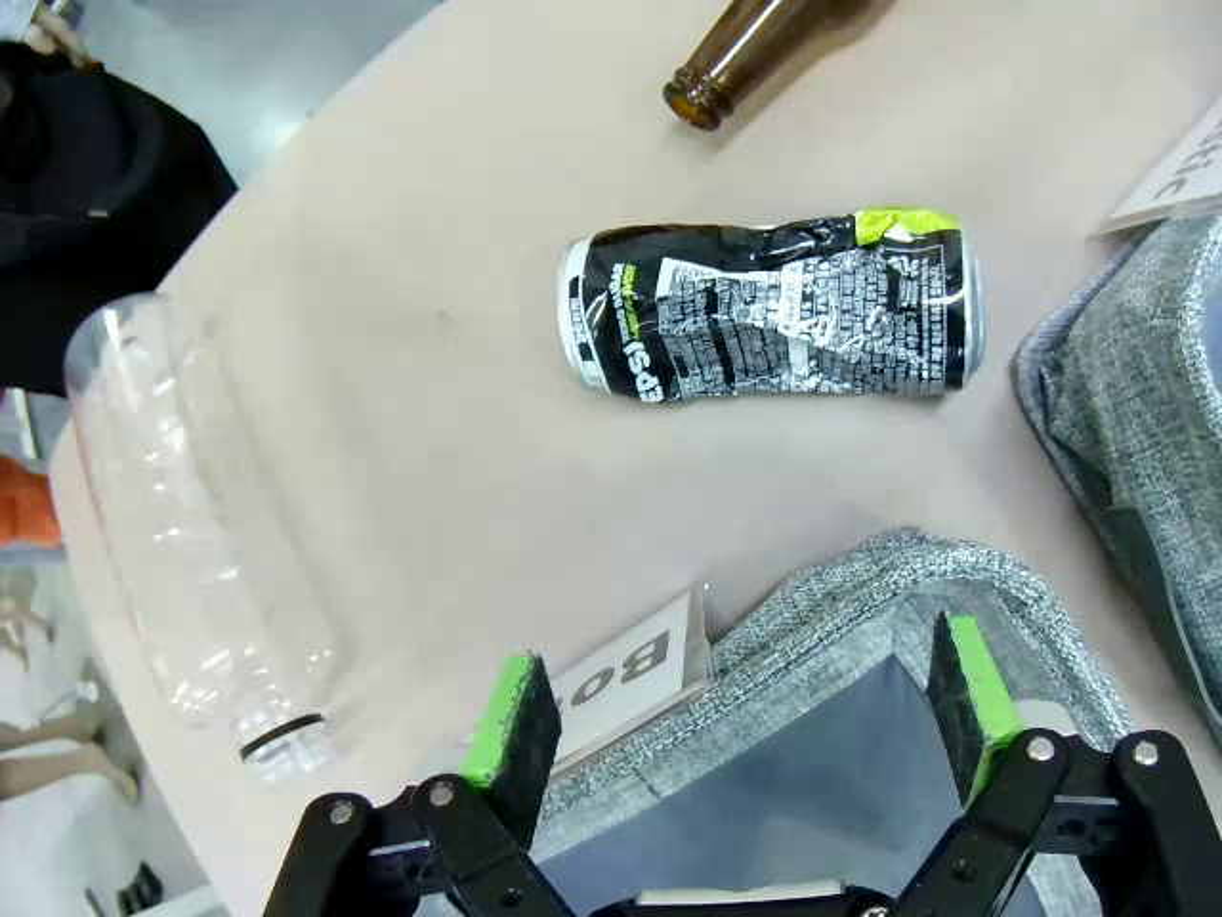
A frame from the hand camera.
A gripper closing on the can at (854, 304) needs an opening of about 5 cm.
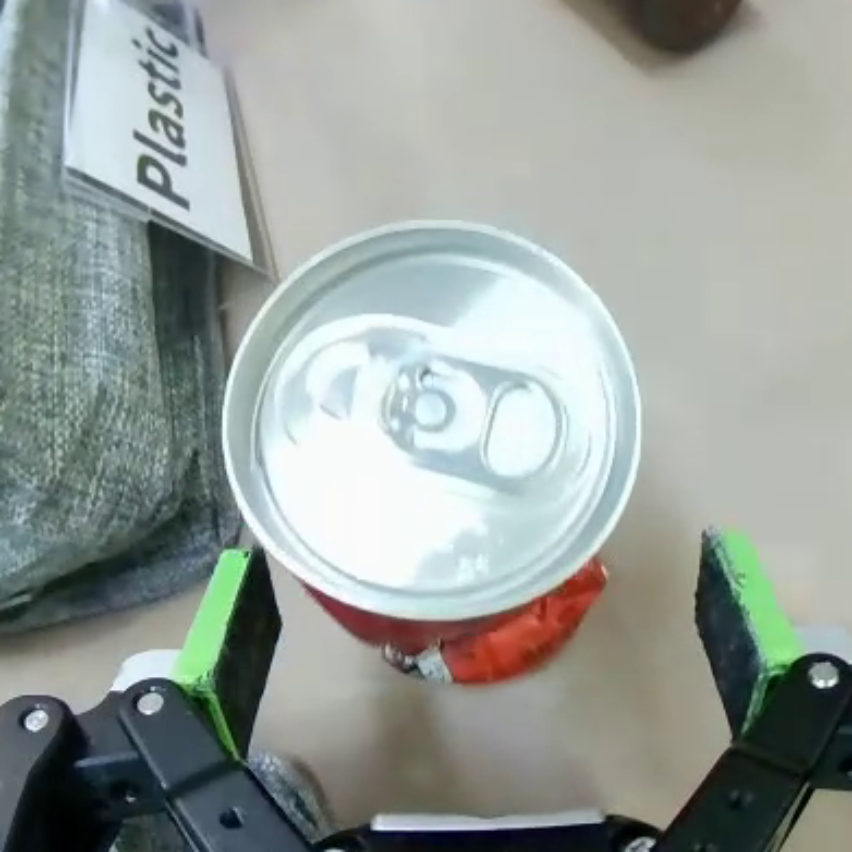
A gripper closing on the crushed red can at (430, 434) needs an opening of about 5 cm.
